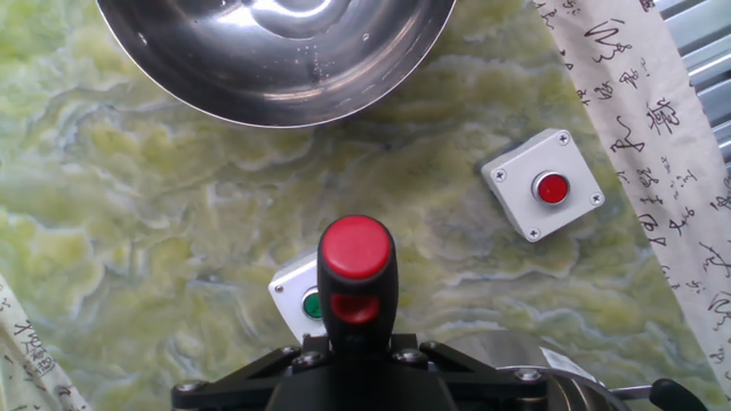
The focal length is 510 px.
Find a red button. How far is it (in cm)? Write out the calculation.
Position in the image: (552, 184)
Opposite edges: (537, 188), (568, 188)
Apparent size = 568 − 537 = 31 px
True size ≈ 2.5 cm
Depth = focal length × true size / apparent size = 510 × 2.5 / 31 = 41.1 cm
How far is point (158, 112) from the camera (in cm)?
51.8
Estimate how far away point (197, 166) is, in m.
0.525
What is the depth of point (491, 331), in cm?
50.8
